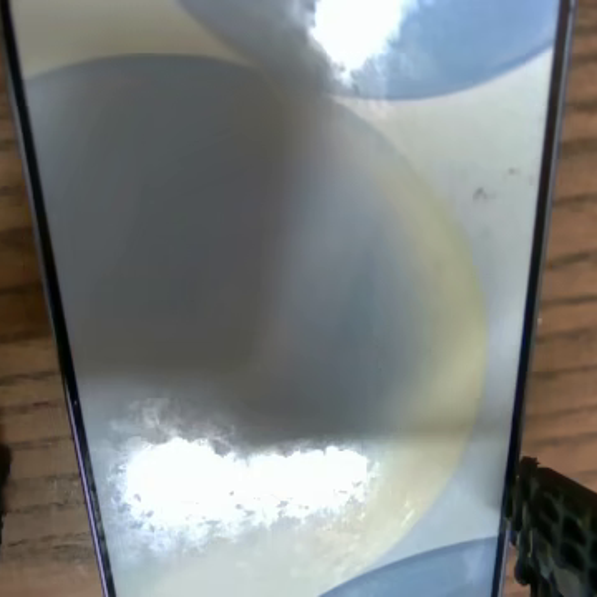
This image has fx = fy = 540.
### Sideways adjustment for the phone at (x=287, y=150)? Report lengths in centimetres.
0.4 cm to the right

